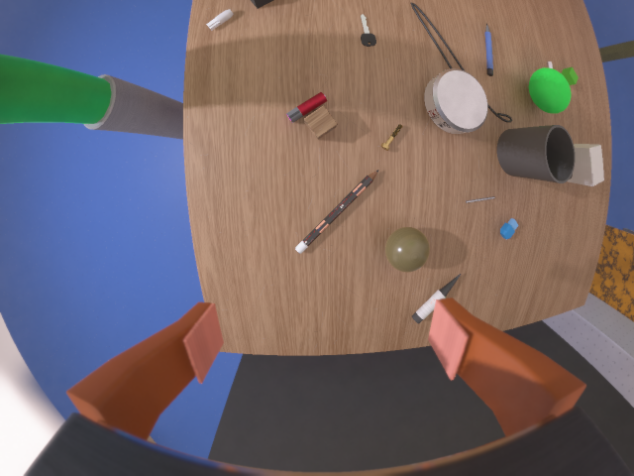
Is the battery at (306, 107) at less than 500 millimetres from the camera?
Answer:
yes
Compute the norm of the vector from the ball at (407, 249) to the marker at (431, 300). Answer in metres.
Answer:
My estimate is 0.123 metres.
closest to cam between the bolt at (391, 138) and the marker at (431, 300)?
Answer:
The bolt.
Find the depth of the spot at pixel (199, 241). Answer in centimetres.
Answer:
33.2 centimetres, roughly.
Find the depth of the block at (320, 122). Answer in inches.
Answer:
Estimated at 10.5 inches.
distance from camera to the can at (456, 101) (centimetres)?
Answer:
Its depth is about 24.8 centimetres.
